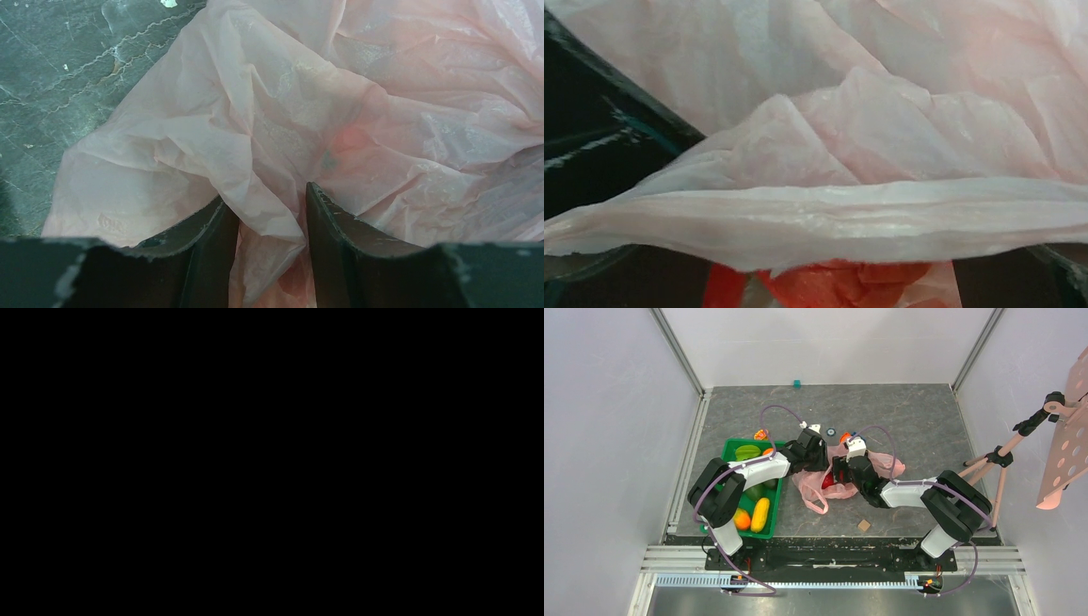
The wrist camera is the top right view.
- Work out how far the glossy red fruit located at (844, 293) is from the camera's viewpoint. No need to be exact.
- 0.13 m.
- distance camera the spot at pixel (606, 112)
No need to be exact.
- 0.12 m.
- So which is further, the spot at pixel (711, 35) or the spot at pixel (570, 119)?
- The spot at pixel (711, 35).
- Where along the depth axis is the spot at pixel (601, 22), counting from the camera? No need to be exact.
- 0.16 m.
